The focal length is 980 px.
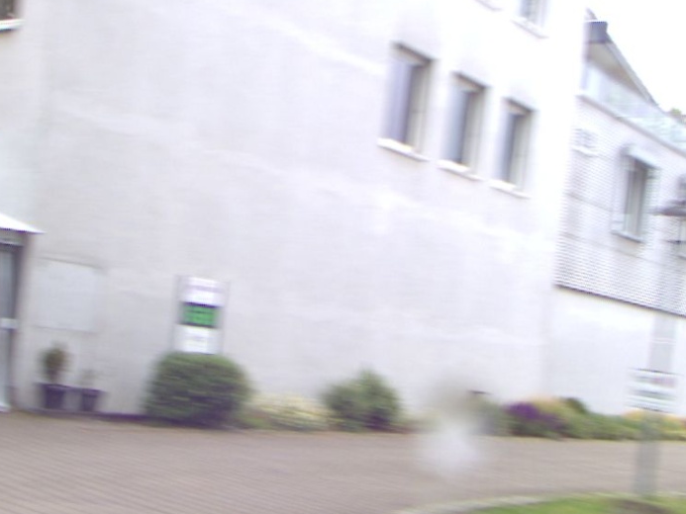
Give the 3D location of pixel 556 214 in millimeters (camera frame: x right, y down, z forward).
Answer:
(4632, -863, 21874)

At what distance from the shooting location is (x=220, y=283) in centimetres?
1431

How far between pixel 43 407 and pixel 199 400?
1951 mm

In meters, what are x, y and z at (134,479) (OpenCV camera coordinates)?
(-1.85, 1.90, 8.39)

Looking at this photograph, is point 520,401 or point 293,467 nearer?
point 293,467

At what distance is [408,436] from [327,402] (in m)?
1.60

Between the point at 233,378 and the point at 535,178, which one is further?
the point at 535,178

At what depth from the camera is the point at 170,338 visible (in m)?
13.6

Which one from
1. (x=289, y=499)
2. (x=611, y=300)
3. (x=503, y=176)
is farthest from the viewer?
(x=611, y=300)

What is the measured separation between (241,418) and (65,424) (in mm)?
3417

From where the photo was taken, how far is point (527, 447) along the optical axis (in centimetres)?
1739

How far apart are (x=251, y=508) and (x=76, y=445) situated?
2.88 meters

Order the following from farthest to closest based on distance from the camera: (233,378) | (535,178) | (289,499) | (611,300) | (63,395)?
(611,300)
(535,178)
(233,378)
(63,395)
(289,499)

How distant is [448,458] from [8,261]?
6.59m

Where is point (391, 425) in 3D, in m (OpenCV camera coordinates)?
(0.78, 2.67, 15.86)

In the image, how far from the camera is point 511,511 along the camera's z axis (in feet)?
31.7

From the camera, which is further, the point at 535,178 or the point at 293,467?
the point at 535,178

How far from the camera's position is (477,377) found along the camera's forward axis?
780 inches

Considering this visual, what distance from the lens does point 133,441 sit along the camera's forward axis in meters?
10.7

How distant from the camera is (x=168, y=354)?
531 inches

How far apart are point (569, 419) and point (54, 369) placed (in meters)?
12.5

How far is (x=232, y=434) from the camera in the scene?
12.6 m

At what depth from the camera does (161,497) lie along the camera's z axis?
7.76 meters
